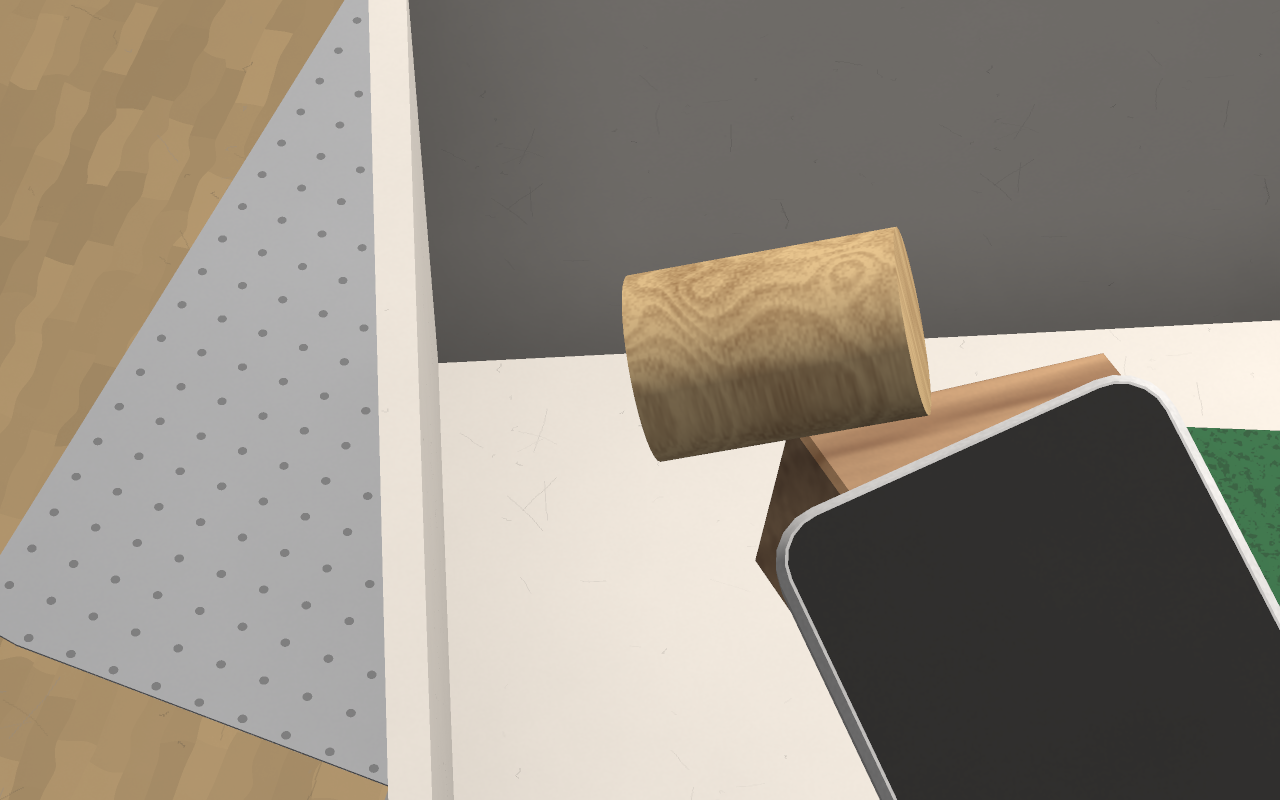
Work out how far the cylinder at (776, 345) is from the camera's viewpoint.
Approximately 61.8 cm
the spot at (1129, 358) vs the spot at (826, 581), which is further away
The spot at (1129, 358)
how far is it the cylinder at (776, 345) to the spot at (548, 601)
Approximately 11.4 cm
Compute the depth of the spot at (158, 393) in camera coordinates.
Approximately 74.6 cm
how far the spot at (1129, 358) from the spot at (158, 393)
Approximately 18.7 cm
